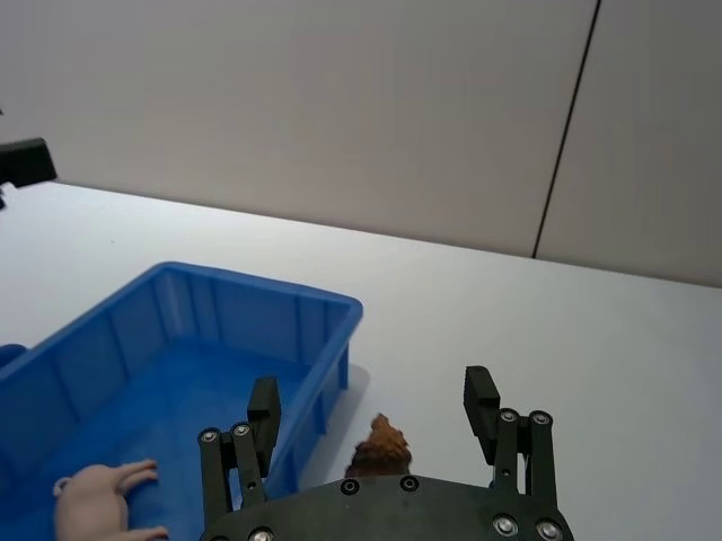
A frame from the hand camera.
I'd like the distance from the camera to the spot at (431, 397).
13.7 inches

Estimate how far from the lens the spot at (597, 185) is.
19.3 inches

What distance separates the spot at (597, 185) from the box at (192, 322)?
17.5 inches

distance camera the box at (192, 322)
15.0 inches

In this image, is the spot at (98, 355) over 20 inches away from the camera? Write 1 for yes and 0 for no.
0

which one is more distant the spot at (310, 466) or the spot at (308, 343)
the spot at (308, 343)

